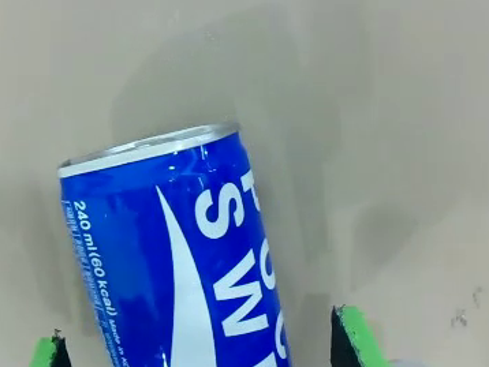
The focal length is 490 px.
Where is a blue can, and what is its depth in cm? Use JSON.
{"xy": [163, 216], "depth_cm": 11.0}
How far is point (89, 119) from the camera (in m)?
0.155
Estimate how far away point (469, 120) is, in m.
0.170
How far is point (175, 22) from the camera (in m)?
0.154
